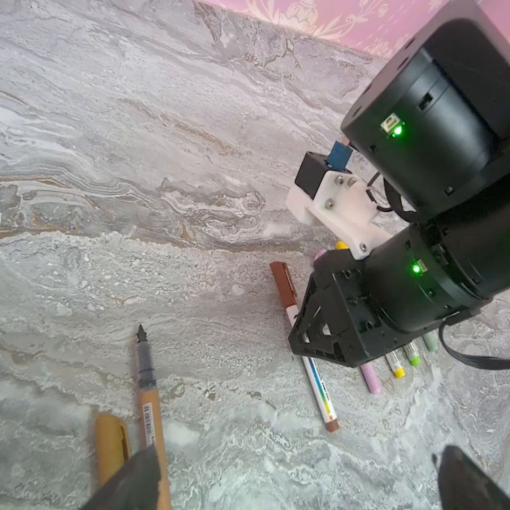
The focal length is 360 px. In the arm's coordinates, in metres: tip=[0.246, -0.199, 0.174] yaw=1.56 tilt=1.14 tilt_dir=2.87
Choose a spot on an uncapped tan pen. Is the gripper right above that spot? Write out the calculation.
Uncapped tan pen: at (152, 418)
Spot straight below the gripper: (157, 502)
Gap right in the image ≈ -0.013 m
Gap up in the image ≈ 0.041 m
Image right, in the arm's axes = (cos(yaw), sin(yaw)) = (cos(1.56), sin(1.56)) = (0.011, 1.000)
Image up, in the arm's axes = (-sin(yaw), cos(yaw)) = (-1.000, 0.011)
Move = gap right * image right + gap up * image up = -0.013 * (0.011, 1.000) + 0.041 * (-1.000, 0.011) = (-0.041, -0.013) m
New position = tip + move = (0.246, -0.199) + (-0.041, -0.013) = (0.205, -0.212) m
Length of the move = sqrt((-0.041)^2 + (-0.013)^2) = 0.043 m
Lined up (within 0.02 m)? 0.043 >= 0.02, so no
